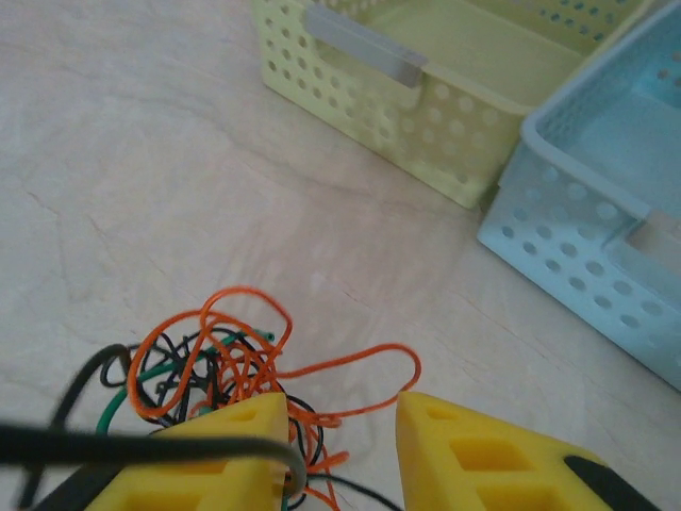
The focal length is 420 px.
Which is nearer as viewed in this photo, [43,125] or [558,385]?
[558,385]

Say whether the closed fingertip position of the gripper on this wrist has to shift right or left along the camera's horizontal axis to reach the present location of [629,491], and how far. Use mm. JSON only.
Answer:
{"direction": "right", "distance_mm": 38}

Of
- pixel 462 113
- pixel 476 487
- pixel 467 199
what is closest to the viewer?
pixel 476 487

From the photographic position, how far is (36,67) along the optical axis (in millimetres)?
310

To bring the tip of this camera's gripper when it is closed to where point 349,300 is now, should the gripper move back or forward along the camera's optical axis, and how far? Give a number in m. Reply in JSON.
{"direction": "forward", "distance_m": 0.132}

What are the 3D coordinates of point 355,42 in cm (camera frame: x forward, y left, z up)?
(22.7, -1.1, 11.7)

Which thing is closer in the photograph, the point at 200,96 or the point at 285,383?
the point at 285,383

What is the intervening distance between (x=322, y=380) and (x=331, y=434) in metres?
0.025

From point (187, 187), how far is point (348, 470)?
18.4 cm

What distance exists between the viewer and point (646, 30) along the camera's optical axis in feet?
0.876

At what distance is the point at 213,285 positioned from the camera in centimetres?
22.1

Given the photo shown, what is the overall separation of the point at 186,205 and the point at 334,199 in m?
0.090

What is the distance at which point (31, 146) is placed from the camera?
264 millimetres

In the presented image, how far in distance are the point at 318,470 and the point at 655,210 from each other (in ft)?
0.570

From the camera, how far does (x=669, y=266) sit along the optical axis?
164mm

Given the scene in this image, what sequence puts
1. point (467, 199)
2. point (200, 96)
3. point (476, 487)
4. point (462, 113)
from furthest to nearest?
point (200, 96) > point (467, 199) > point (462, 113) > point (476, 487)

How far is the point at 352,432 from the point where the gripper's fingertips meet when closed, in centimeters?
10.3

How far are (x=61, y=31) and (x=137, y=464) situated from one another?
404mm

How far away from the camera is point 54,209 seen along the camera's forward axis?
23.8 centimetres

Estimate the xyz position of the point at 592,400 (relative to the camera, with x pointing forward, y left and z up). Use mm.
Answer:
(206, -128, -72)

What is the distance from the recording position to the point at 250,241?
24.0 centimetres

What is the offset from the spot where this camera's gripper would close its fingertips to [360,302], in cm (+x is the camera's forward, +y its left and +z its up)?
(13.2, -1.2, 1.0)

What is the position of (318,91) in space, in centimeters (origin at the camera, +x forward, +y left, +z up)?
(28.8, 1.2, 11.5)

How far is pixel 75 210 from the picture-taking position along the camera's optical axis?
23.9 centimetres

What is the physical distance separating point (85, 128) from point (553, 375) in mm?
323

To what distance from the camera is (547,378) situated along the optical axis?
21.1 centimetres

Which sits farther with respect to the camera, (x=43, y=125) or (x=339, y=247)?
(x=43, y=125)
